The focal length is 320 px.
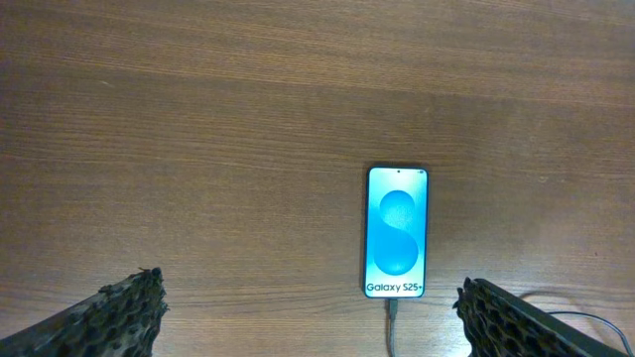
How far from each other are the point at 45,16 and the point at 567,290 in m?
0.721

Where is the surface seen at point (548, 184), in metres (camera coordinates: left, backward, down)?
(-0.305, -0.425, 0.007)

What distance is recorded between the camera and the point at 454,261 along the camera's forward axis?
1.340 feet

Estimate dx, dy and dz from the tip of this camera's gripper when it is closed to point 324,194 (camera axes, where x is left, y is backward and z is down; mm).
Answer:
(-8, -295, -15)

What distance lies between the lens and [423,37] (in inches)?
15.97

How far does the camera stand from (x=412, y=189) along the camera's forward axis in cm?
39.1

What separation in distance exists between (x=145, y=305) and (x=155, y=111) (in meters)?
0.335

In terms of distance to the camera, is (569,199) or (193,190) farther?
(569,199)

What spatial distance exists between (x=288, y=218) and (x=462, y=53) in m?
0.306

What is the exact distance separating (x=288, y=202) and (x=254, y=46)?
7.50 inches

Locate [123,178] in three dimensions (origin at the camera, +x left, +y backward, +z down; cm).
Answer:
(22.2, -36.4, -0.2)

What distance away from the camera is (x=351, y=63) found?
1.295 ft

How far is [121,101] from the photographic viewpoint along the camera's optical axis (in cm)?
36.4

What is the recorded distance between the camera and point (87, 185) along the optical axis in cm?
35.9

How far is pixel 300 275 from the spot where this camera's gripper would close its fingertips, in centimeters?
30.2

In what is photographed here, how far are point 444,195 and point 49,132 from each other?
0.468 m

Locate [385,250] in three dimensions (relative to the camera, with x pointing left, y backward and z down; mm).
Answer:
(-80, -389, 85)

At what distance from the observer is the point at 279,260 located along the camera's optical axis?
1.257 feet

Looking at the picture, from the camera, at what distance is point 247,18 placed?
381 millimetres

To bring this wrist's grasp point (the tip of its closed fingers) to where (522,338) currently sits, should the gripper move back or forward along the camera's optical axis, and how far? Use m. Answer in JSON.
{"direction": "back", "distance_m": 0.022}

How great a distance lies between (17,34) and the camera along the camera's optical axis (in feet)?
1.156

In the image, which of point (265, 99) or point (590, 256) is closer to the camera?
point (265, 99)

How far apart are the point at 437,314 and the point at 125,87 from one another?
0.464 m

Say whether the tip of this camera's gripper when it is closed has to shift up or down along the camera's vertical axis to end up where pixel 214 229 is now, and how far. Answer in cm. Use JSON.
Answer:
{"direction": "down", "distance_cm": 2.4}

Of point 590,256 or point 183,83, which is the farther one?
point 590,256
